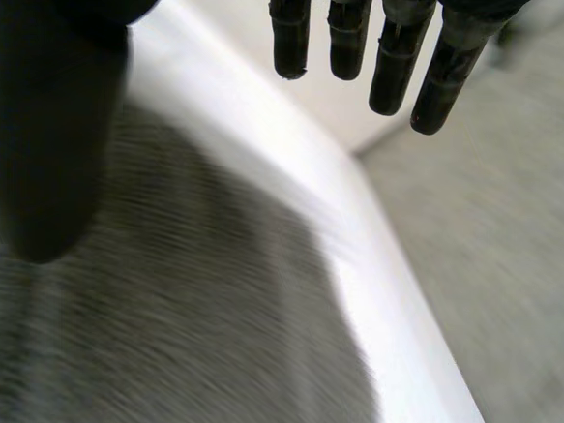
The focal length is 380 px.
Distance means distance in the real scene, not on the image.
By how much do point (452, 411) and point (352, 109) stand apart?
1.993 ft

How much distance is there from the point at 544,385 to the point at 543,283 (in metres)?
0.152

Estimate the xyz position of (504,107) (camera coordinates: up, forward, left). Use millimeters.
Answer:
(209, 771, -449)

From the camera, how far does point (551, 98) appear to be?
0.719 metres

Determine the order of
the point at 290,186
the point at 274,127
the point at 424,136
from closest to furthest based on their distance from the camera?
the point at 290,186 → the point at 274,127 → the point at 424,136

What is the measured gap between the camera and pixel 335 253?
473 millimetres

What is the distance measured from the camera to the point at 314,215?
495mm

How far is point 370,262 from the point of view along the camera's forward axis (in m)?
0.560

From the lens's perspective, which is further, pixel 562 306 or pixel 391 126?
pixel 391 126

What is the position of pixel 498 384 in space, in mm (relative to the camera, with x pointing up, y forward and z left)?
(-267, 590, -334)

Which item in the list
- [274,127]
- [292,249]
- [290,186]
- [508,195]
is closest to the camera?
[292,249]

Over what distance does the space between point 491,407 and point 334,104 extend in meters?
0.622

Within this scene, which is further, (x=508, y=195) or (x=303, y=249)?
(x=508, y=195)

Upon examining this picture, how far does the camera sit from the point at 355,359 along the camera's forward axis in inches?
14.25

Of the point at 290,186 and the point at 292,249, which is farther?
the point at 290,186

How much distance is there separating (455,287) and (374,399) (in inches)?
16.20

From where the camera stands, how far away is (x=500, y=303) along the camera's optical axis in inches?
24.93

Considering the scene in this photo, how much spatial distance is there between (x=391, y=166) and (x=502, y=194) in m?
0.250

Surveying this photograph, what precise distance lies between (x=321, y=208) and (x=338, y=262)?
95 mm

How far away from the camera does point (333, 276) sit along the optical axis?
16.97 inches

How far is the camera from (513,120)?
748mm

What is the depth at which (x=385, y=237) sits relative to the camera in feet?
2.404

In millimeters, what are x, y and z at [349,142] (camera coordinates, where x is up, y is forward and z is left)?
(165, 921, -163)
